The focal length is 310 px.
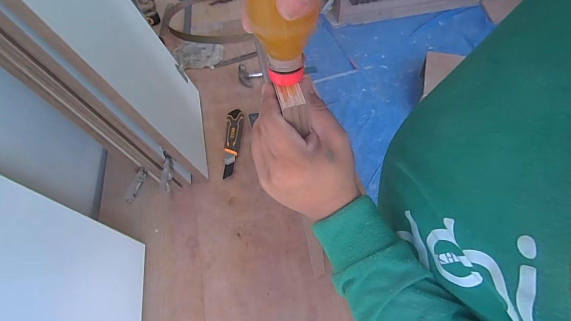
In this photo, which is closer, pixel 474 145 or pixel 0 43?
pixel 474 145

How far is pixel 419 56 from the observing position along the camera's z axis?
1.972 m

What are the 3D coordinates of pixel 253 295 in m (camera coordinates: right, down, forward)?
(-0.062, 0.261, 0.601)

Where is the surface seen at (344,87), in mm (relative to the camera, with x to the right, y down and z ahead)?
(358, -438, 1869)

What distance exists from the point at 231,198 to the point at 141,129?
0.826ft

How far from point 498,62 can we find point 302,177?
0.535 feet

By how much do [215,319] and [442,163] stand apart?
19.97 inches

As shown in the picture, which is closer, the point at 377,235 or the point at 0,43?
the point at 377,235

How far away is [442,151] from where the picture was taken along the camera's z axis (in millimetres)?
258

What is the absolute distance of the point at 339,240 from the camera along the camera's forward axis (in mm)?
272

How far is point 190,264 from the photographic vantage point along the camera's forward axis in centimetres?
64.2

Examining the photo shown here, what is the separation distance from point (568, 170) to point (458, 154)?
0.267 feet

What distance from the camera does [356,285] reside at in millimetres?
263

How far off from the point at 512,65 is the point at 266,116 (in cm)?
17.5

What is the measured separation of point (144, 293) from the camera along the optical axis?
637mm

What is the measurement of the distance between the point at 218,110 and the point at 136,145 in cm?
33.2

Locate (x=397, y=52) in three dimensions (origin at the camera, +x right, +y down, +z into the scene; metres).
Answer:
(0.714, -0.685, 1.975)

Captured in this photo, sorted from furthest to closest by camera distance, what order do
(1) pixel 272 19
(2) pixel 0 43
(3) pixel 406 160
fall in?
1. (2) pixel 0 43
2. (3) pixel 406 160
3. (1) pixel 272 19

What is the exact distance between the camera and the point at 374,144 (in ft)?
5.341

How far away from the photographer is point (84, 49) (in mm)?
706

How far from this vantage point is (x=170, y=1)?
4.639 feet

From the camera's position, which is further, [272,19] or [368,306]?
[368,306]

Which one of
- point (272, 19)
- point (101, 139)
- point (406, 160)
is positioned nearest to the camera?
point (272, 19)
